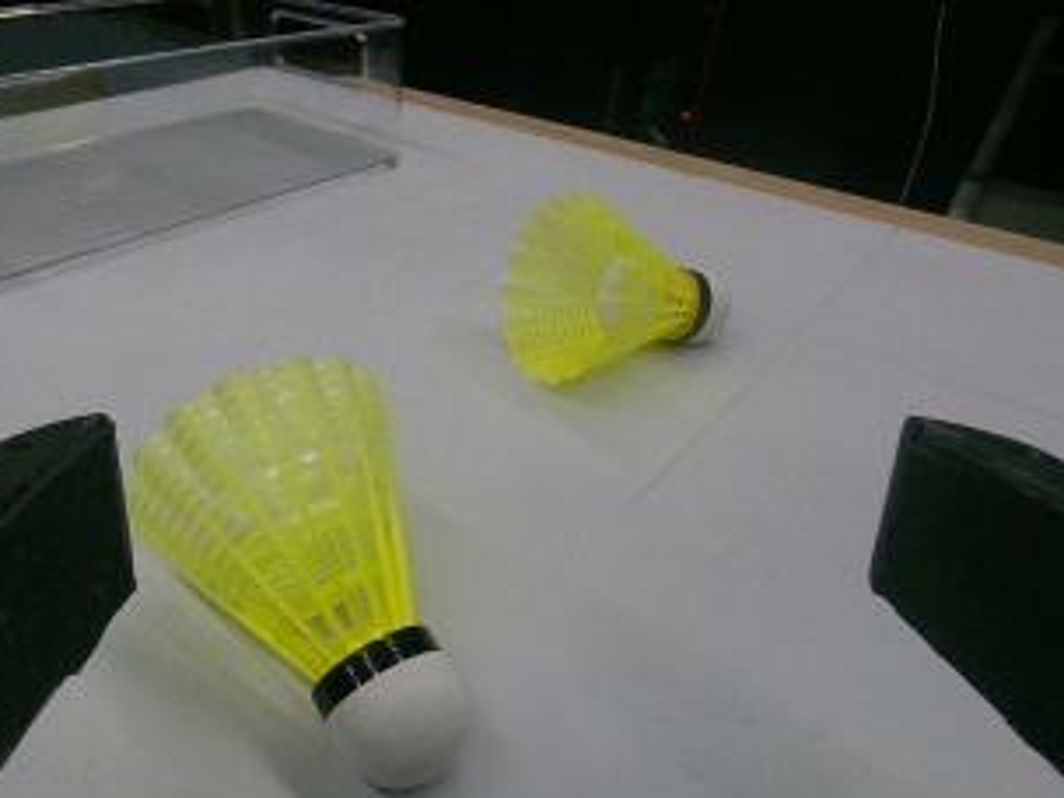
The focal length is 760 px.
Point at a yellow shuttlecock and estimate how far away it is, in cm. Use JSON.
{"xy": [260, 481], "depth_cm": 14.8}
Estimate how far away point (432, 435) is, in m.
0.24
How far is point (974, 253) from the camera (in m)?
0.37
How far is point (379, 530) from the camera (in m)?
0.15
